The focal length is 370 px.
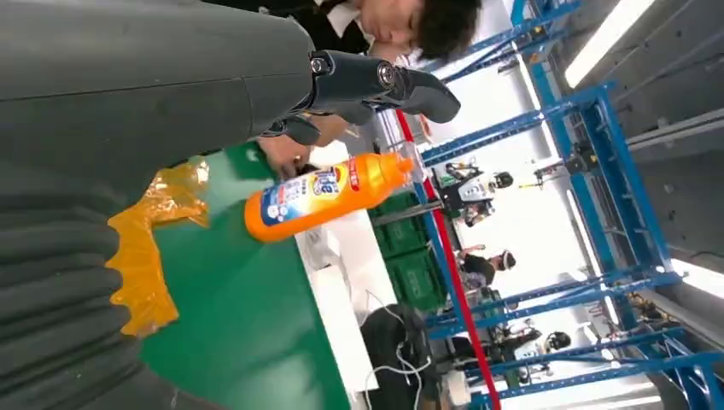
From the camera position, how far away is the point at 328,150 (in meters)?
1.105

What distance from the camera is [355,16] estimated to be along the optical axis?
0.930 meters

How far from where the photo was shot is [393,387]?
2.497 ft

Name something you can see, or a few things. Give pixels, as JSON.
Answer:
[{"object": "orange bottle", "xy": [329, 192]}]

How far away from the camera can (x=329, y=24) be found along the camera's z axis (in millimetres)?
917

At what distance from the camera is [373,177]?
1.774 ft
